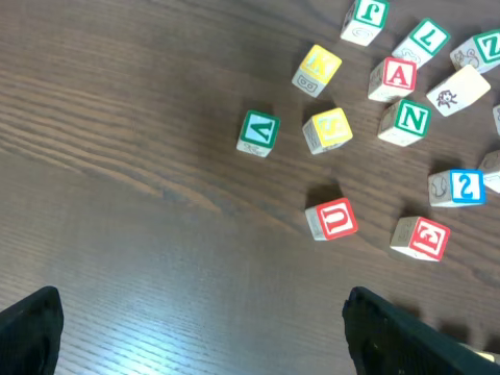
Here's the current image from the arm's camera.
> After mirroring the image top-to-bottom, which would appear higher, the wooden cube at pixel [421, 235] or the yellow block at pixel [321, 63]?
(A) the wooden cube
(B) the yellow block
(A)
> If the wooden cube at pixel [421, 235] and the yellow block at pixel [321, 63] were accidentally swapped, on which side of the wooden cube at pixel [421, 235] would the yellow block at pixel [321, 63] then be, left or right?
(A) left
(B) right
(B)
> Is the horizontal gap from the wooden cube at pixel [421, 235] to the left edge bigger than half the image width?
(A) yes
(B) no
(A)
